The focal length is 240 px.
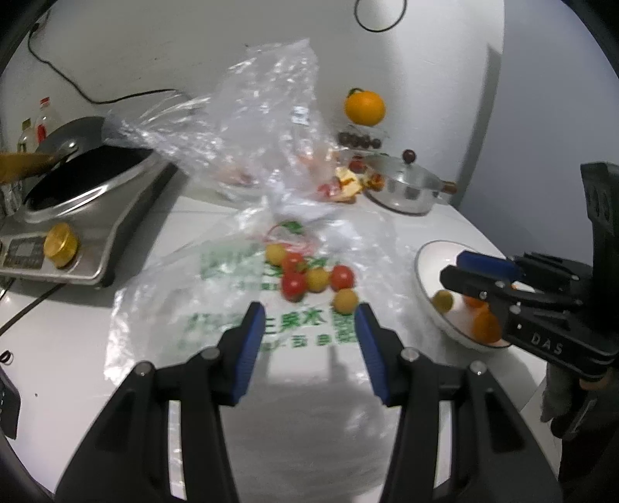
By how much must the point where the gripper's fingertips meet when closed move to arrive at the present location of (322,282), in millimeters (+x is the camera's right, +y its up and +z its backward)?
(15, 3, -107)

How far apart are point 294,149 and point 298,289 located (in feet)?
0.68

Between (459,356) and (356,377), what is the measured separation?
11.8cm

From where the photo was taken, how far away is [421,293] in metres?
0.22

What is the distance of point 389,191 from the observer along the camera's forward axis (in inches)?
15.44

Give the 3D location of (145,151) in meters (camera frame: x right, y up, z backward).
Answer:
(-0.253, 0.154, -0.282)

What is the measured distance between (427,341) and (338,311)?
9.8 centimetres

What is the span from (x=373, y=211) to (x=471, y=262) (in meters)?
0.26

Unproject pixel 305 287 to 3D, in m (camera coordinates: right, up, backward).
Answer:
(-0.003, -0.036, -0.230)

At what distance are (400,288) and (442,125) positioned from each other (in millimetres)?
723

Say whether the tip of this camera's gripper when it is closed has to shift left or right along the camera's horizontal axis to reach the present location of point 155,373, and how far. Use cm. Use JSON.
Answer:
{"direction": "left", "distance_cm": 5.4}

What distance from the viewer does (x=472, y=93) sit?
57.1 cm

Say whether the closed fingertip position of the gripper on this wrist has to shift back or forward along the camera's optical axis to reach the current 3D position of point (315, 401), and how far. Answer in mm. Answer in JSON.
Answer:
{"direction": "forward", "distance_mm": 26}

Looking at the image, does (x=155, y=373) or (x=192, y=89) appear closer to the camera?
(x=155, y=373)

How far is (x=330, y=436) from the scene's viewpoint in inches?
5.25

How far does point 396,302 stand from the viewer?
24.0 cm

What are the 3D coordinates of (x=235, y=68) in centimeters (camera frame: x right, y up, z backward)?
(-7.9, 19.8, -19.4)

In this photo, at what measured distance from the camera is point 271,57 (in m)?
0.22

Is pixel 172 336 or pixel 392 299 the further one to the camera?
pixel 392 299

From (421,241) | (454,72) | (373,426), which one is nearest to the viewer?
(373,426)

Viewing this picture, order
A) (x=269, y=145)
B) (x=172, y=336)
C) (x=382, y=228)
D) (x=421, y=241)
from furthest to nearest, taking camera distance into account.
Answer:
(x=421, y=241) → (x=269, y=145) → (x=382, y=228) → (x=172, y=336)

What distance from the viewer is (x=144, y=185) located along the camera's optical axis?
0.23 meters

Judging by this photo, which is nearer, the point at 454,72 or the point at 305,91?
the point at 305,91

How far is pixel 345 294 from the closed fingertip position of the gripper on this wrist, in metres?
0.10

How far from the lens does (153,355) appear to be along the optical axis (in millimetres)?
154

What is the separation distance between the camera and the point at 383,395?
0.07 metres

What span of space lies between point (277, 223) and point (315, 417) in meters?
0.20
